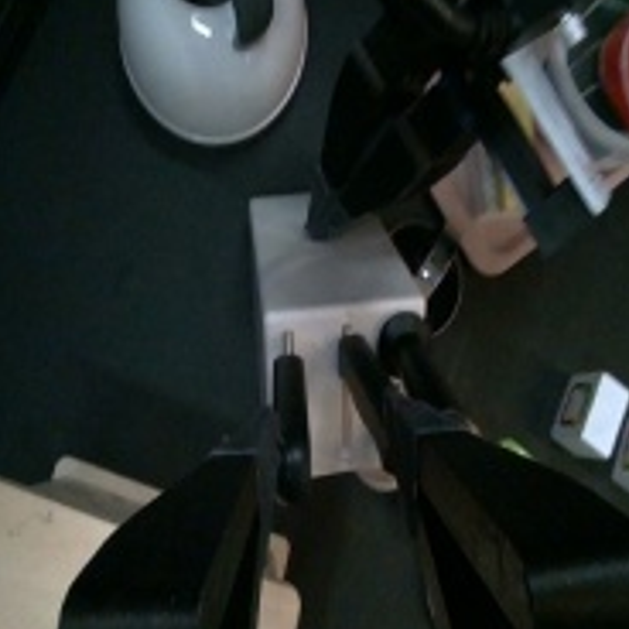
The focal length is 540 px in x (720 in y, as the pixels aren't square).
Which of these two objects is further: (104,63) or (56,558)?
(104,63)

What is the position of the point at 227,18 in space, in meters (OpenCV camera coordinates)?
(-0.049, -0.126, 0.309)

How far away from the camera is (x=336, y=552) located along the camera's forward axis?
34.6 cm

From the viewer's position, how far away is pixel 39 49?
363 millimetres

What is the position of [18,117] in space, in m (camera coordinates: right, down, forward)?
(-0.195, -0.097, 0.358)

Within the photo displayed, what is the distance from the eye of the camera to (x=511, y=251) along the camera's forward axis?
1.197ft

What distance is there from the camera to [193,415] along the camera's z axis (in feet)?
1.143

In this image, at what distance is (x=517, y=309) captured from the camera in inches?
14.68

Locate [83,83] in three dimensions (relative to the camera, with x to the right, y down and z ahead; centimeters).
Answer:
(-15.4, -11.6, 36.4)

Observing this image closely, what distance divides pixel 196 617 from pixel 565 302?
0.365 metres

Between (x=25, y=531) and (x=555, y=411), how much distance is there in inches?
12.78

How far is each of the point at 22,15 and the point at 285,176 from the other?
18.9cm

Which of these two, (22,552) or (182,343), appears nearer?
(22,552)

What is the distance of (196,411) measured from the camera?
0.349 metres

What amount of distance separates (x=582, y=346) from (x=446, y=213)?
122 mm

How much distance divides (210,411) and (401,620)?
0.162 m

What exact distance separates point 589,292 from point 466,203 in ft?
0.335

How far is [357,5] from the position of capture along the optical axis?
0.384 metres

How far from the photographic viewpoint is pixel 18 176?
1.163 ft

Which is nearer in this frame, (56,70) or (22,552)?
(22,552)

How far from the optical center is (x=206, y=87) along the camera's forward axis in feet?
1.069
